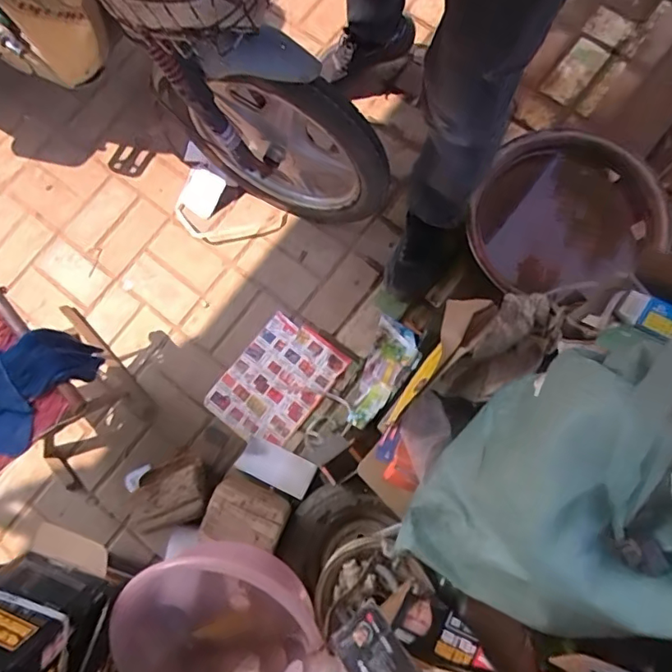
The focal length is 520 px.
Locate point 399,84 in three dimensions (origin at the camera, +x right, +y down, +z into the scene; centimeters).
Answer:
(15.6, -61.8, 127.2)

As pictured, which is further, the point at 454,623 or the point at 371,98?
the point at 371,98

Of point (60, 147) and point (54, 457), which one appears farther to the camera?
point (60, 147)

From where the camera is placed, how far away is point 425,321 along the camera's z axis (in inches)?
44.78

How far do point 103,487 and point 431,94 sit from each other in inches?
39.00

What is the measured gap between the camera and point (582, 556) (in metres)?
0.609

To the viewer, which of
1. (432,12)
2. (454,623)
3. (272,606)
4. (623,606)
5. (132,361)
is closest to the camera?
(623,606)

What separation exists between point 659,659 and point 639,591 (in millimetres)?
569

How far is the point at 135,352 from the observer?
1.164m

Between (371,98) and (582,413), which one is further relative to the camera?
(371,98)

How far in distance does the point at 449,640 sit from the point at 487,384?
0.418 metres

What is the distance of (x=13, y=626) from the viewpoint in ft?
2.445

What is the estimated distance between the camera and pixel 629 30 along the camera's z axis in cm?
124.2

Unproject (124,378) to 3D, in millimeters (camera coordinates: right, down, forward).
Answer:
(-469, 94, 1148)

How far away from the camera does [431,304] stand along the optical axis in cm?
116.1

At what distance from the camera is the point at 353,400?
1124 millimetres

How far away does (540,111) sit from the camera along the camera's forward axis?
1.229 metres

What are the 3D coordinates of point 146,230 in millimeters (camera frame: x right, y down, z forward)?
(-448, -250, 1227)

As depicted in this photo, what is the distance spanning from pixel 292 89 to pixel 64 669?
96.2 centimetres

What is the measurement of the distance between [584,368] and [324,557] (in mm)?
614

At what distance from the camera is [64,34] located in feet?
2.823

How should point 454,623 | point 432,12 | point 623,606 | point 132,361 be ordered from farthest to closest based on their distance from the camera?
point 432,12, point 132,361, point 454,623, point 623,606

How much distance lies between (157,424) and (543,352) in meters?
0.808
